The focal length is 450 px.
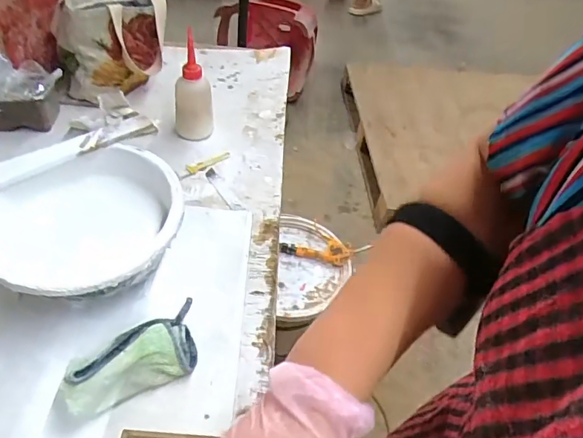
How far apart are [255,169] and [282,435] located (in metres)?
0.497

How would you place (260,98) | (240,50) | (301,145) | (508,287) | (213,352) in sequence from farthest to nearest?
(301,145)
(240,50)
(260,98)
(213,352)
(508,287)

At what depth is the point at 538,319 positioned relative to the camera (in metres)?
0.203

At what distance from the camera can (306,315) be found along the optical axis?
995 mm

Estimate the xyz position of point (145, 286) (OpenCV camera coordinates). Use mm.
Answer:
(-170, 79, 528)

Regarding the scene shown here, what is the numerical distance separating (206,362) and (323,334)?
9.09 inches

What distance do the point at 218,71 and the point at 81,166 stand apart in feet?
1.491

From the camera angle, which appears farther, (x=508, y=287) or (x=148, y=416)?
(x=148, y=416)

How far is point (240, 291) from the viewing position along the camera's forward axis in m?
0.556

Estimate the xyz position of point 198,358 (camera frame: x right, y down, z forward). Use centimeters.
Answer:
(-9.8, 14.7, 48.0)

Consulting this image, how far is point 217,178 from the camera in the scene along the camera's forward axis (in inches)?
27.16

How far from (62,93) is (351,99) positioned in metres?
1.400

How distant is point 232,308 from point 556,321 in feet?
1.295

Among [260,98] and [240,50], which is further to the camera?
[240,50]

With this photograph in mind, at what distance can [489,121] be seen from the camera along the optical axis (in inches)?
75.53

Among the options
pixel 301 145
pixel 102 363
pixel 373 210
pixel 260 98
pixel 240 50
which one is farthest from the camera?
pixel 301 145

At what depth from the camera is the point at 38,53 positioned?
2.485 feet

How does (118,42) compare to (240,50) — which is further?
(240,50)

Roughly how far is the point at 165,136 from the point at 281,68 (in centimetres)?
30.5

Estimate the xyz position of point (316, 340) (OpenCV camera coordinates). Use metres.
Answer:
(0.016, 0.078, 0.293)

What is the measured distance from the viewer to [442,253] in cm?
29.3

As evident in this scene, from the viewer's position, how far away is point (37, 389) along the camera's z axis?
451 mm

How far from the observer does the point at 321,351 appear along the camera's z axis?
290 millimetres
